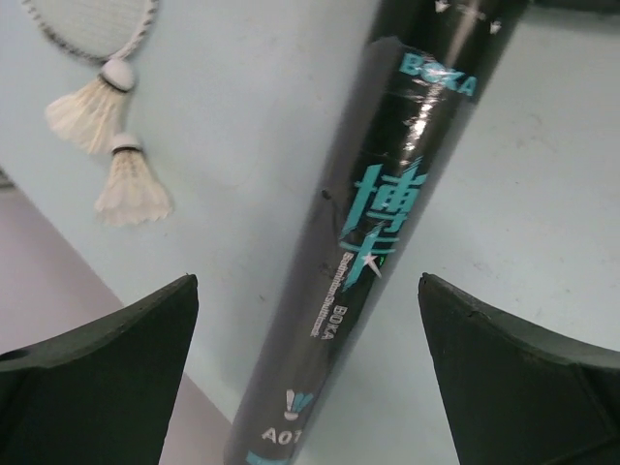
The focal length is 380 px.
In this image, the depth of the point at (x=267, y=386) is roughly 27.3 cm.
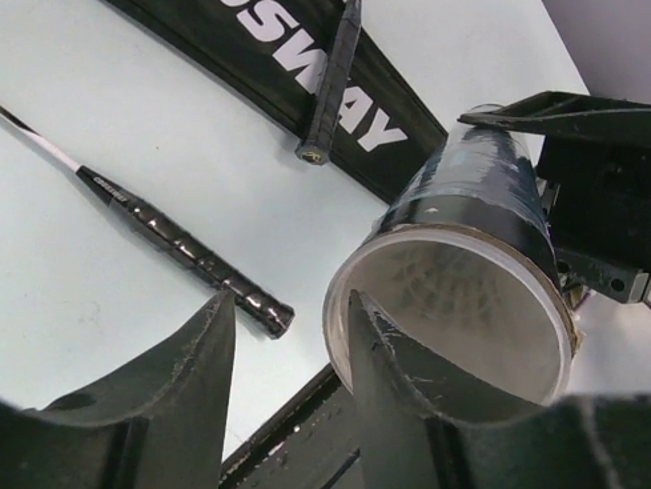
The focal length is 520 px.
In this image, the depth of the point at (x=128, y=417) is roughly 6.1 cm.
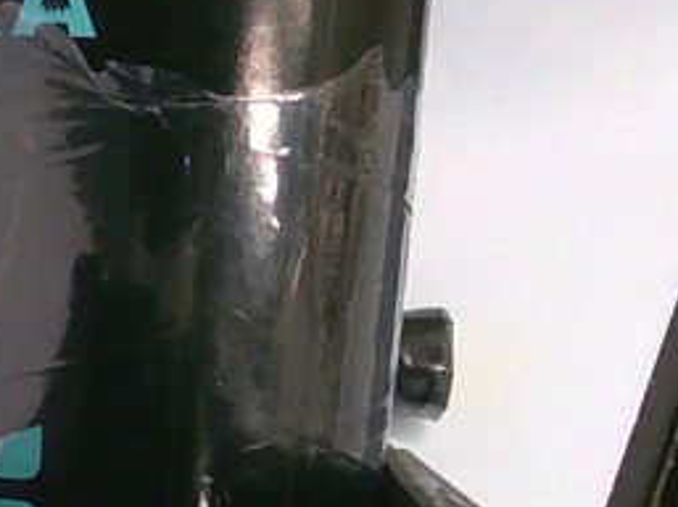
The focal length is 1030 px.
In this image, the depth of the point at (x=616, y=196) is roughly 33.8 cm.
